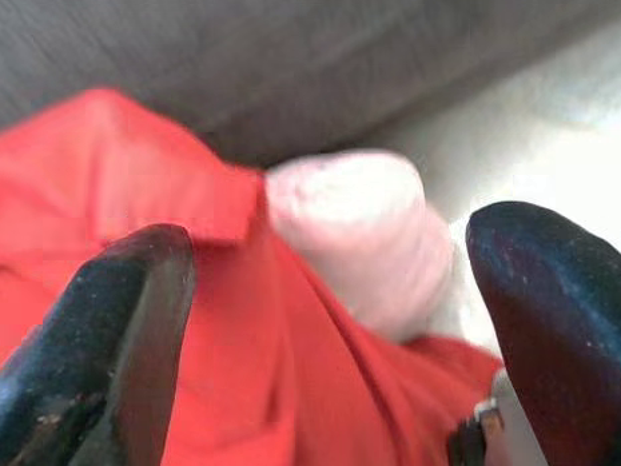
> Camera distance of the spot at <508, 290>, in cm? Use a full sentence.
The range from the camera to the spot at <508, 290> is 8.5 cm.
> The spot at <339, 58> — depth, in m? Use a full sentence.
The spot at <339, 58> sits 0.260 m from the camera.
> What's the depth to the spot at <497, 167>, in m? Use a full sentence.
The camera is separated from the spot at <497, 167> by 0.583 m.
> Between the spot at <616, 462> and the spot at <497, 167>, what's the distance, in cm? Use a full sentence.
distance from the spot at <616, 462> to the spot at <497, 167> is roughly 55.4 cm
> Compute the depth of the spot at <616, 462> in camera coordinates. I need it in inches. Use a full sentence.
In this image, the depth of the spot at <616, 462> is roughly 2.5 in.
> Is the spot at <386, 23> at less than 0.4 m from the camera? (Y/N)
Y
